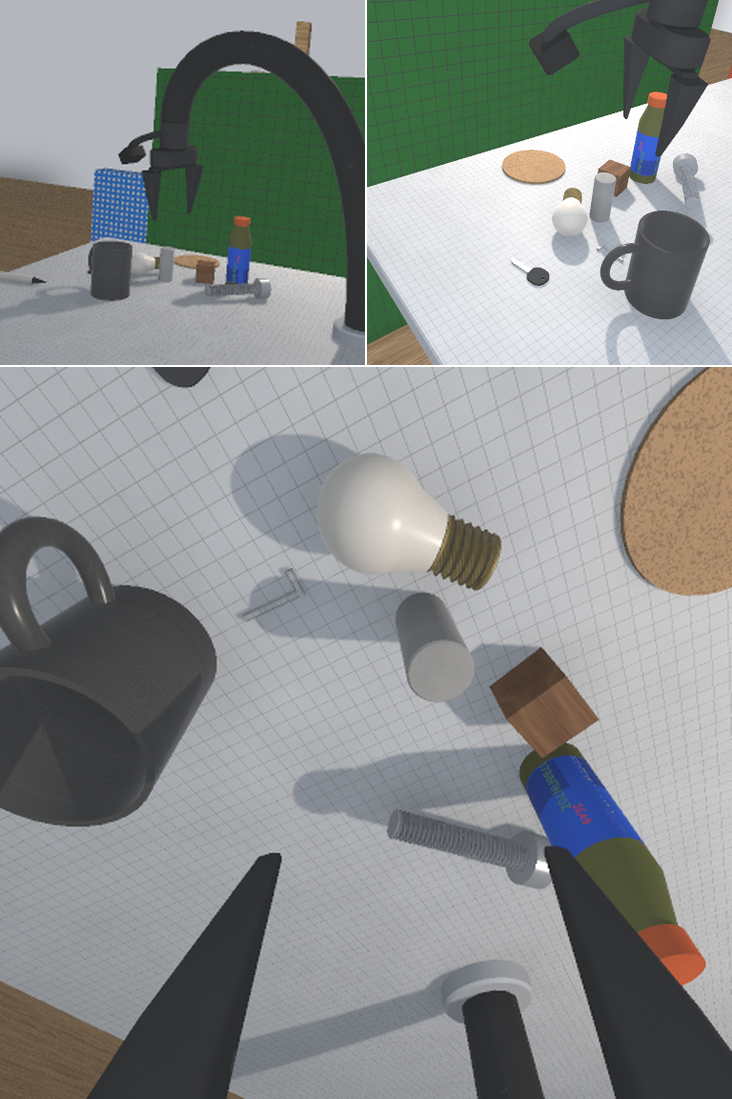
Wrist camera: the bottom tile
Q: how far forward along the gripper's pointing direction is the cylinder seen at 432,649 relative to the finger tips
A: Roughly 7.0 cm
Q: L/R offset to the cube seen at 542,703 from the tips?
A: 6.9 cm right
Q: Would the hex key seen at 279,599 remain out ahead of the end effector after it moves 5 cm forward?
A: Yes
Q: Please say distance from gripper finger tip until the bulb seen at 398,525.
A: Roughly 12.0 cm
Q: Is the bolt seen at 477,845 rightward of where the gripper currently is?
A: Yes
